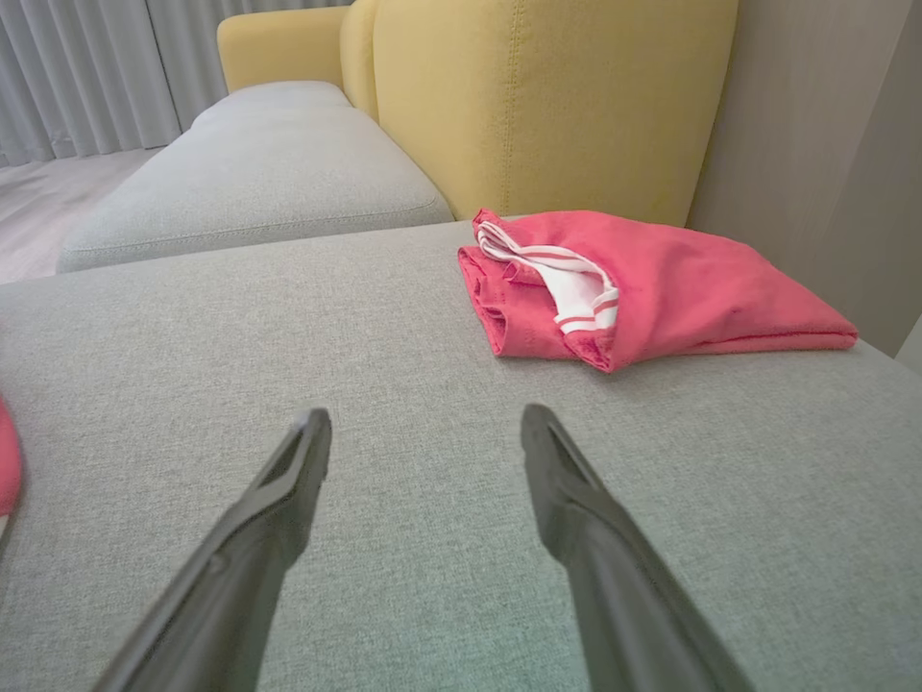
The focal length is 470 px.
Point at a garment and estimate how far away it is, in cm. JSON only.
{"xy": [613, 291], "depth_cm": 23.0}
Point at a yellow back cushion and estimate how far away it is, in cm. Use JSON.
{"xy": [548, 94], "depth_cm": 54.8}
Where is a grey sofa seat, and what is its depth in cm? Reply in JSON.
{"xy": [284, 169], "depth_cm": 75.3}
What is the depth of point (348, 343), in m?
0.281
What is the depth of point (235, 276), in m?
0.367
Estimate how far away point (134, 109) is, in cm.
320.2
